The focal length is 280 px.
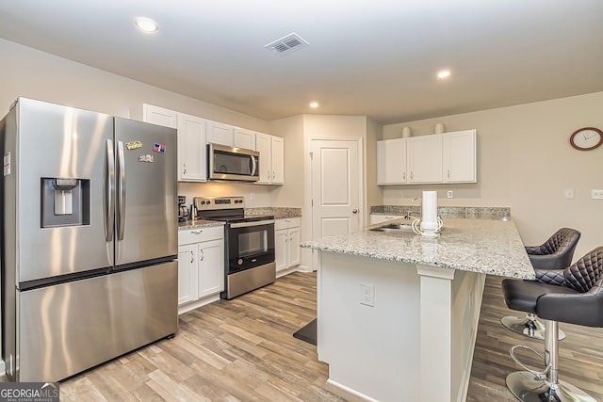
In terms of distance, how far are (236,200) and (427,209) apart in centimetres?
276

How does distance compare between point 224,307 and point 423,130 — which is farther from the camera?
point 423,130

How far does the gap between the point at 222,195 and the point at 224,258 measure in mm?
1059

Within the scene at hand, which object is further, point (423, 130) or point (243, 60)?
point (423, 130)

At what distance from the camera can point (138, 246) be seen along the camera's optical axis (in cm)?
214

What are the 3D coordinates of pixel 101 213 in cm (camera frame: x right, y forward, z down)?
(-137, 194, 8)

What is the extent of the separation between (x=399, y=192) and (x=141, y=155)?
413cm

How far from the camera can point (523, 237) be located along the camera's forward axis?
400 cm

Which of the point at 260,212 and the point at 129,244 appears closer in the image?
the point at 129,244

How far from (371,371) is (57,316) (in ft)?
6.40

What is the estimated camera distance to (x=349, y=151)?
14.7 ft

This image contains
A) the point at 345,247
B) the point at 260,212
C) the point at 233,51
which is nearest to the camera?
the point at 345,247

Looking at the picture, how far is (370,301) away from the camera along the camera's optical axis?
1.61m

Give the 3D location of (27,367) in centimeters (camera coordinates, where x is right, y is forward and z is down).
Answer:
(-162, 167, 99)

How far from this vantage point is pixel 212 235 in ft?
10.2

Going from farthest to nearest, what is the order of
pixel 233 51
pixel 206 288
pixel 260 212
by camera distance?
pixel 260 212 → pixel 206 288 → pixel 233 51

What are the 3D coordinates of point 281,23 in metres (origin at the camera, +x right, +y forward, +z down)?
(-0.15, 2.04, -1.28)

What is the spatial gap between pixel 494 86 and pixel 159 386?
4269 millimetres

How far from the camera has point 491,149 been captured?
13.9 feet

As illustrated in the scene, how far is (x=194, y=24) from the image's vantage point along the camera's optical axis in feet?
6.68

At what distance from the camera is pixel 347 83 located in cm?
315

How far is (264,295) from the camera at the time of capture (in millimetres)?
3395

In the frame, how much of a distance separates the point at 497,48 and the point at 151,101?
3458 millimetres
